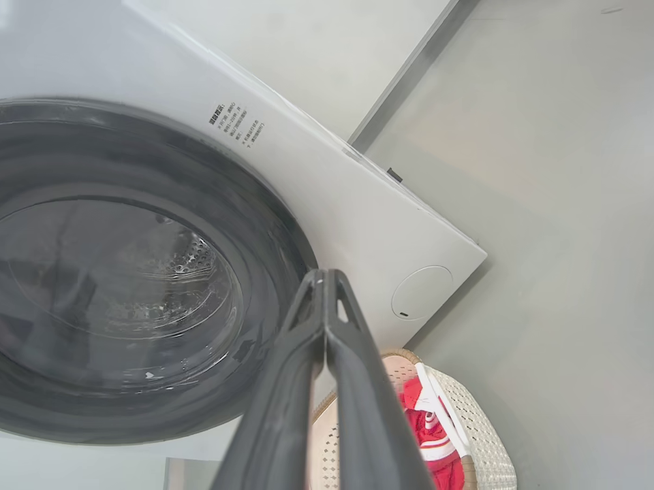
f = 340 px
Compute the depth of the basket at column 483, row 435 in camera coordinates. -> About 36.9 cm.
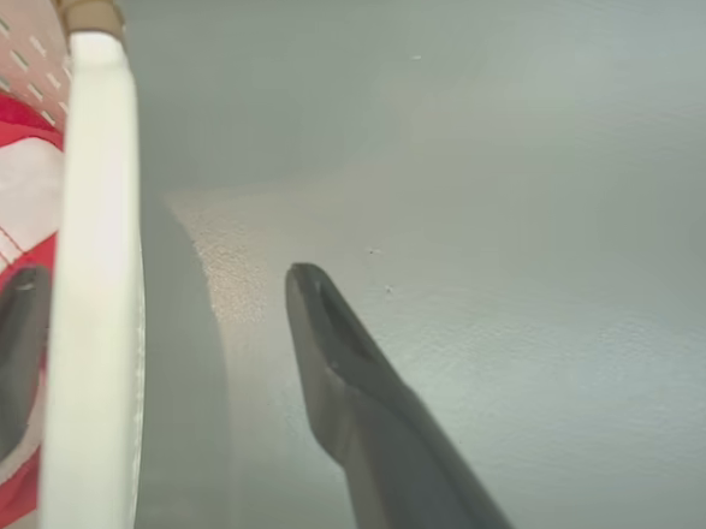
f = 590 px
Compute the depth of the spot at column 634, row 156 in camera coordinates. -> About 26.6 cm.
